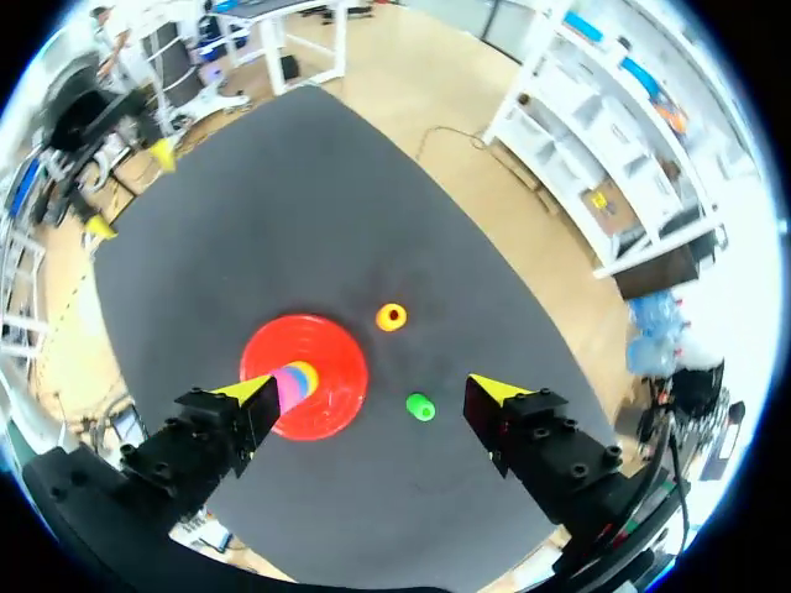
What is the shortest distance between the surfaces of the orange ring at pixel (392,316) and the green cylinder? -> 9 cm
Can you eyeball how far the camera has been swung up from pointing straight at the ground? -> 14 degrees
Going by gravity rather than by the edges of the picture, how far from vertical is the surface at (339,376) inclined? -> 88 degrees
